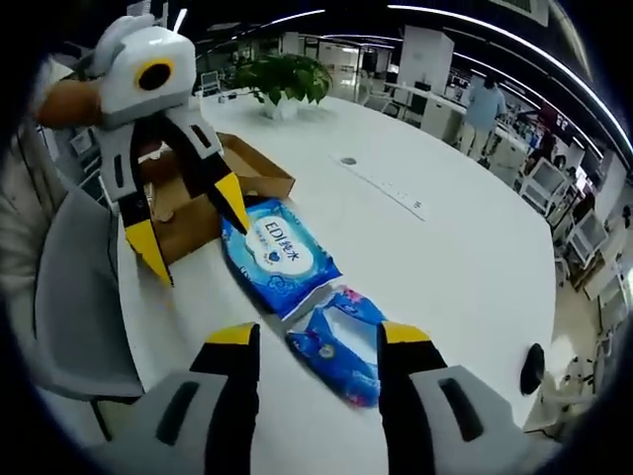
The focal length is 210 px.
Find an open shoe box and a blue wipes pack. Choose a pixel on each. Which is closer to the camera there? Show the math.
Open shoe box: at (188, 229), depth ≈ 27.6 cm
Blue wipes pack: at (297, 286), depth ≈ 23.8 cm
Depths: 23.8 < 27.6
Closer: blue wipes pack
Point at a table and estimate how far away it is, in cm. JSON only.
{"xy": [446, 256], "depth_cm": 32.7}
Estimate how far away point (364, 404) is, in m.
0.157
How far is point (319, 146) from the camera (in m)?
0.571
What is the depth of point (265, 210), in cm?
32.5
